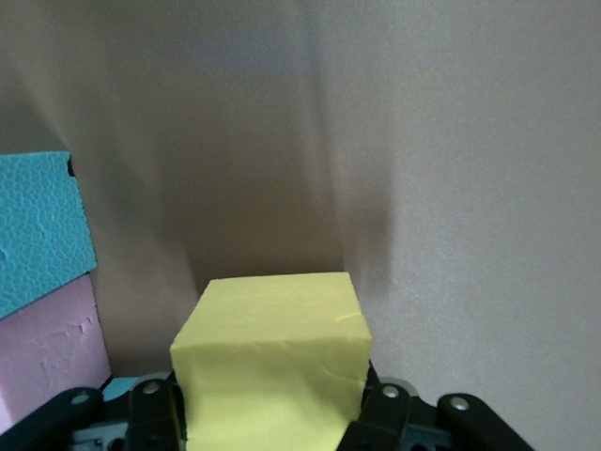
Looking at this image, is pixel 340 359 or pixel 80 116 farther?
pixel 80 116

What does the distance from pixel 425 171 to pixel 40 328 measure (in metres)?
0.179

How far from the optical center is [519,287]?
16.8cm

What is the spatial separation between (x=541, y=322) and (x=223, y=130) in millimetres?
173

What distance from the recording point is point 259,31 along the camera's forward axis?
5.87 inches

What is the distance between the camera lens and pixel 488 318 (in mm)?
173

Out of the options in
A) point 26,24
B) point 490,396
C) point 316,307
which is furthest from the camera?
point 490,396

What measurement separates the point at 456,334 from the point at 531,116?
10.4 cm

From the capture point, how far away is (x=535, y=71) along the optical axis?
5.65 inches

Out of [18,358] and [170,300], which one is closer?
[18,358]

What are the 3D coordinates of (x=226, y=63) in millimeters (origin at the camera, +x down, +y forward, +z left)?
(-70, 154, 32)

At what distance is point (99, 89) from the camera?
16.1 centimetres

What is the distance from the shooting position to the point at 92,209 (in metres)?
0.177

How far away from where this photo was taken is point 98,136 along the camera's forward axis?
0.548ft

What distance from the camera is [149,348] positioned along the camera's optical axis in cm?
19.5

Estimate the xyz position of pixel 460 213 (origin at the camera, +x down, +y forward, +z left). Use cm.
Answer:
(-0.7, 16.1, -7.0)

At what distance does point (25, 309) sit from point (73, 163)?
69 millimetres
